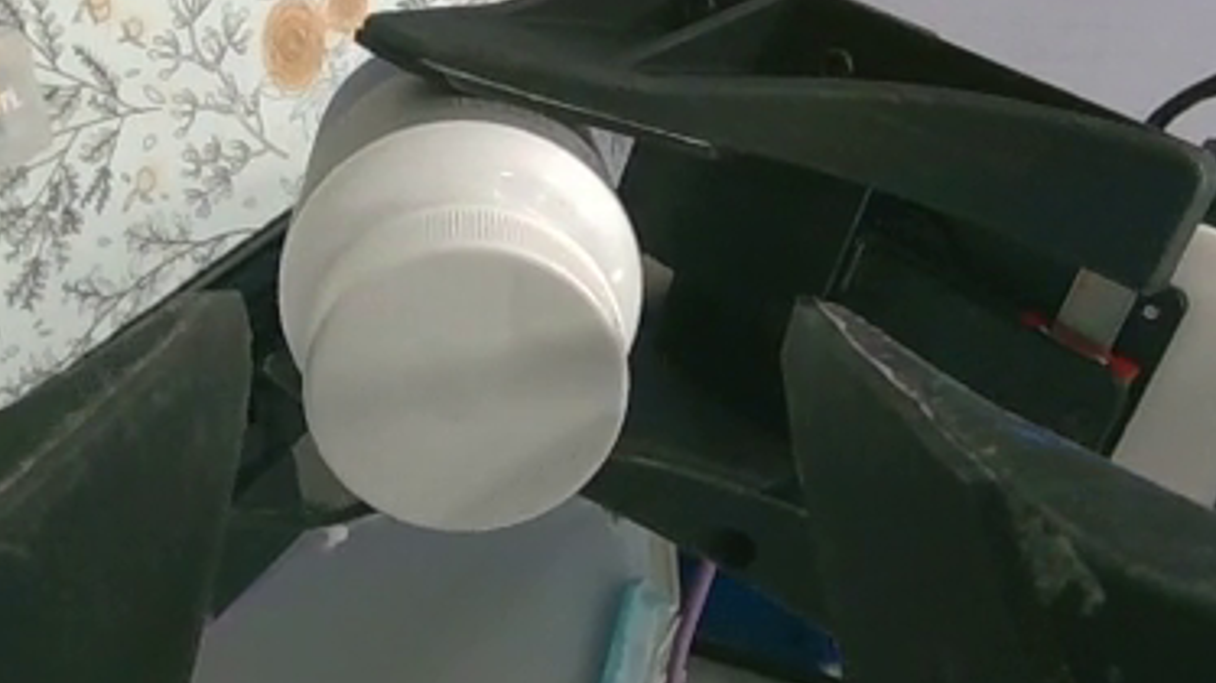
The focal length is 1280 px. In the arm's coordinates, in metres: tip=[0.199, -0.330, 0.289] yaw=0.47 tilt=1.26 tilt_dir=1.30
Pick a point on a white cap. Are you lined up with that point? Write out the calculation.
White cap: pixel (463, 258)
Where the gripper would land, going straight down: (515, 328)
Offset right in the picture ≈ -0.004 m
Offset up in the picture ≈ 0.009 m
Picture right, in the arm's axes = (cos(yaw), sin(yaw)) = (cos(0.47), sin(0.47)) = (0.892, 0.453)
Picture up, in the arm's axes = (-sin(yaw), cos(yaw)) = (-0.453, 0.892)
Move = offset right × picture right + offset up × picture up = -0.004 × (0.892, 0.453) + 0.009 × (-0.453, 0.892) = (-0.008, 0.006) m
Goal = tip + move = (0.199, -0.330) + (-0.008, 0.006) = (0.191, -0.324) m
Length of the move = √((-0.008)² + 0.006²) = 0.010 m
Lined up (within 0.02 m)? 0.010 < 0.02, so yes
